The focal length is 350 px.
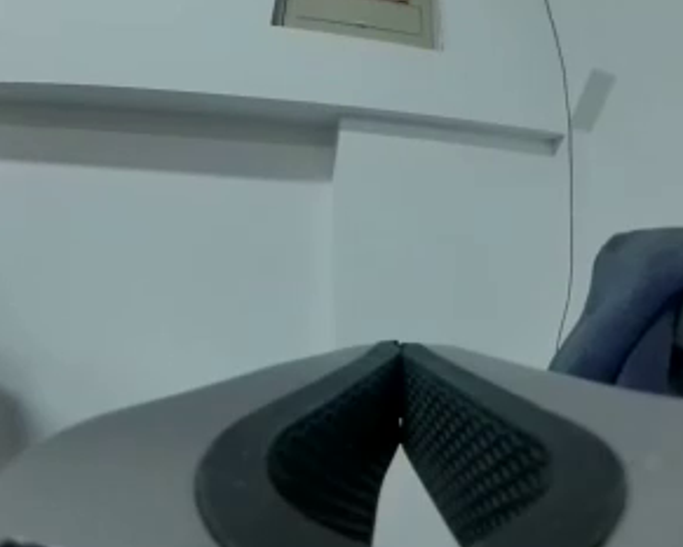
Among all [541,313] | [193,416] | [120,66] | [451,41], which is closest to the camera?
[193,416]

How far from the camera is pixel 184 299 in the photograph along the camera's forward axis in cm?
91.6

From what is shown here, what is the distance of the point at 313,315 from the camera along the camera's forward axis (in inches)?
37.79

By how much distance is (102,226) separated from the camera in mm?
874

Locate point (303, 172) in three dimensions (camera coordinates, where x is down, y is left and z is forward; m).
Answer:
(-0.265, 0.105, 0.925)

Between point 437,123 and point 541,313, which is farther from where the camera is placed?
point 541,313

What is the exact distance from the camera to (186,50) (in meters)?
0.698

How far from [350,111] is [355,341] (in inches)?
21.56

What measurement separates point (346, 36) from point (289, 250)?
570 millimetres

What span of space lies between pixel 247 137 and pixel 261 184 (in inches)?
5.30

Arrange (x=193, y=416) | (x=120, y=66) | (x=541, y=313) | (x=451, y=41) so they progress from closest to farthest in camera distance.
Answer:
1. (x=193, y=416)
2. (x=120, y=66)
3. (x=451, y=41)
4. (x=541, y=313)

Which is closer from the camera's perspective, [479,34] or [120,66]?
[120,66]

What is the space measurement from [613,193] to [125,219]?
132.9cm

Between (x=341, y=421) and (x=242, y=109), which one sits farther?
(x=242, y=109)

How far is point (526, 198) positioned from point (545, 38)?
1.760 feet

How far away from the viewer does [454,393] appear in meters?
0.089

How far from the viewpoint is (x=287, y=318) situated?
952 mm

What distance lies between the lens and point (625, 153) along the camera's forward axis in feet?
2.440

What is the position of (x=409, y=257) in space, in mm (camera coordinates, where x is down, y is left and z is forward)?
(-37, -165, 864)

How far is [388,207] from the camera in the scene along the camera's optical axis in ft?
2.777

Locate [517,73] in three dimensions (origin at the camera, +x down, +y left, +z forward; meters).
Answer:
(-0.552, -0.501, 0.815)

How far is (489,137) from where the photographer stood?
2.852ft

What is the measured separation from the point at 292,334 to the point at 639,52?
1.224 meters
